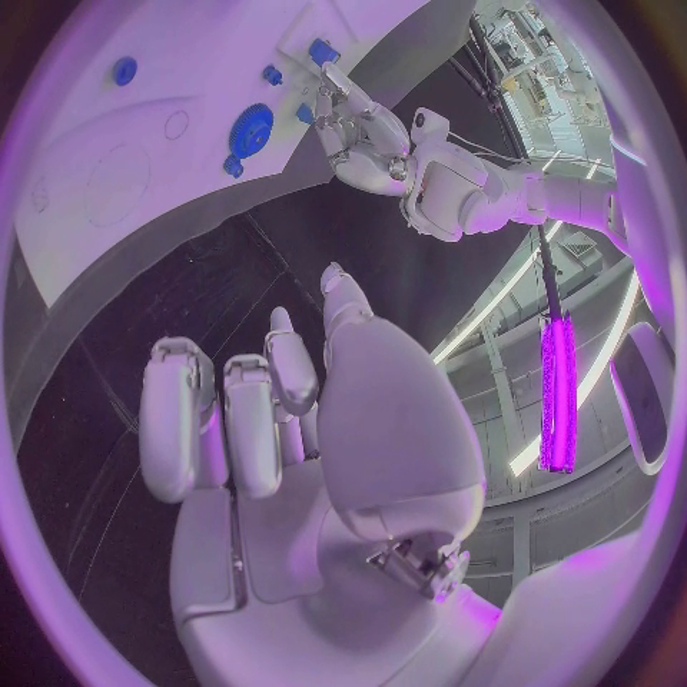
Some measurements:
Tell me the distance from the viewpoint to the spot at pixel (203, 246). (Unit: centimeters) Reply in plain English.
The spot at pixel (203, 246) appears at a camera distance of 61.1 cm.

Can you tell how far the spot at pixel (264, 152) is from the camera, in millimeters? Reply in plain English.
Seen from the camera, the spot at pixel (264, 152) lies at a depth of 237 mm.

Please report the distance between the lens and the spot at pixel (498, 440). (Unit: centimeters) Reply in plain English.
Relative to the camera, the spot at pixel (498, 440) sits at a depth of 201.7 cm.

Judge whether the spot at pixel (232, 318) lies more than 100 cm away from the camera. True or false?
False

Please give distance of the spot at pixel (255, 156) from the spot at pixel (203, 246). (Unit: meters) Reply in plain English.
Measured point to point, the spot at pixel (255, 156) and the spot at pixel (203, 246) are 0.551 m apart.

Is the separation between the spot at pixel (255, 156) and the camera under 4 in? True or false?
False

